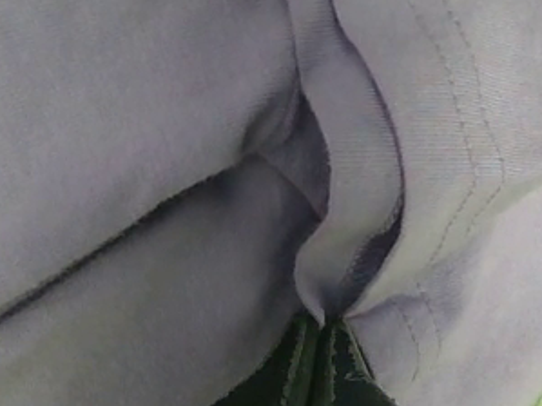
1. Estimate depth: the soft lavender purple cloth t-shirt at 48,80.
approximately 11.7 centimetres
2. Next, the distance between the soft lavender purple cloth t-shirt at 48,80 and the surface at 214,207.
approximately 3.6 centimetres
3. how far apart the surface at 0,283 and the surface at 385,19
approximately 7.9 centimetres
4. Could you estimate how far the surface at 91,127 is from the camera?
approximately 12.0 centimetres
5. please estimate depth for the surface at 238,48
approximately 12.9 centimetres
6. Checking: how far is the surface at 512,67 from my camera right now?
approximately 13.2 centimetres
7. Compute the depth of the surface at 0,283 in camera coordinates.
approximately 11.8 centimetres
